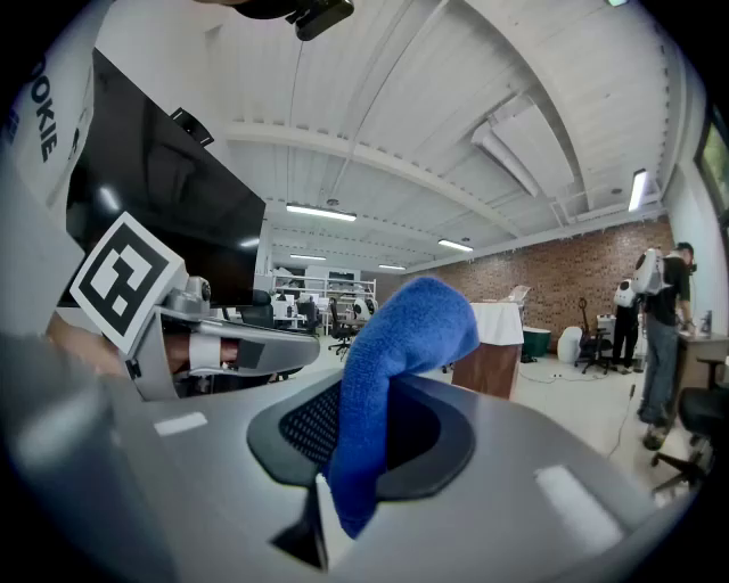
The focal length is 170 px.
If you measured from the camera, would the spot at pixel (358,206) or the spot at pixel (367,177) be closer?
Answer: the spot at pixel (367,177)
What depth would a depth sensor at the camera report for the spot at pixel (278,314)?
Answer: 2.57 meters
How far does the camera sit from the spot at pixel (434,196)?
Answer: 2.59 meters
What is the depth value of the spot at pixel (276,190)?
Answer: 2.55 meters
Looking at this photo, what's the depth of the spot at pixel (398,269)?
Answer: 5.44 meters
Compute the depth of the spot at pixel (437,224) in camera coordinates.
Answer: 3.57 meters
